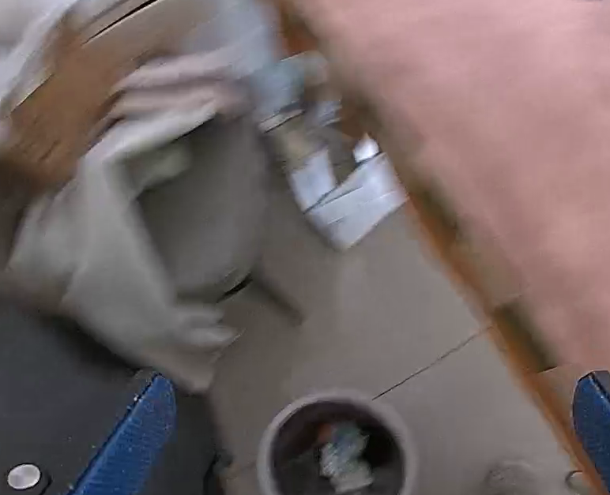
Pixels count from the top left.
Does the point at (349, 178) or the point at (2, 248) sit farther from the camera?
The point at (349, 178)
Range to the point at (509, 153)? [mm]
Approximately 327 mm
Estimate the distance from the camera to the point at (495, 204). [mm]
Approximately 318 mm
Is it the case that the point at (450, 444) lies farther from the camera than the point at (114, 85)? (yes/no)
Yes
